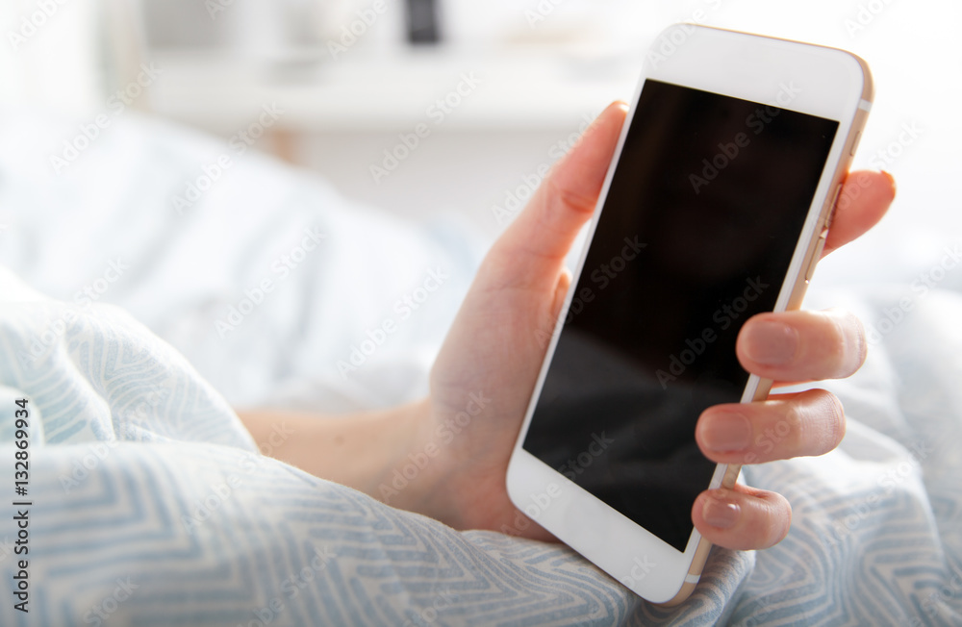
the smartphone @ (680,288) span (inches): 5.2
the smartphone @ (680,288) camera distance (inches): 8.2
